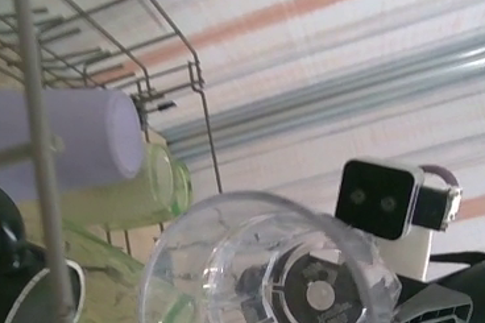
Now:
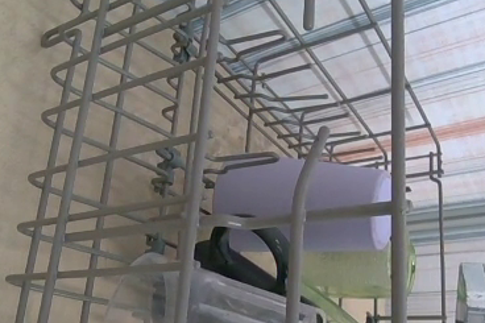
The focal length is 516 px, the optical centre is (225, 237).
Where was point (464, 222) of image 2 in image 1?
[240, 128]
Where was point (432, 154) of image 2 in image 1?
[191, 64]
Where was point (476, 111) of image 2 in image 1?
[226, 13]
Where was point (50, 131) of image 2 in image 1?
out of view
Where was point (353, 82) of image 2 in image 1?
out of view
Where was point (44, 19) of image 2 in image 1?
out of view
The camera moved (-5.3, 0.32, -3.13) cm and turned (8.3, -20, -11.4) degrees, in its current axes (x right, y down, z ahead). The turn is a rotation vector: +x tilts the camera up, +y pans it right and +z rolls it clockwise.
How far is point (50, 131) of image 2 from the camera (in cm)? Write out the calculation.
Match in image 1: out of view, so can't triangulate
Estimated depth ~ 34.9 cm
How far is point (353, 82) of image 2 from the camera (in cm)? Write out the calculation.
Match in image 1: out of view, so can't triangulate
Estimated depth ~ 61.4 cm
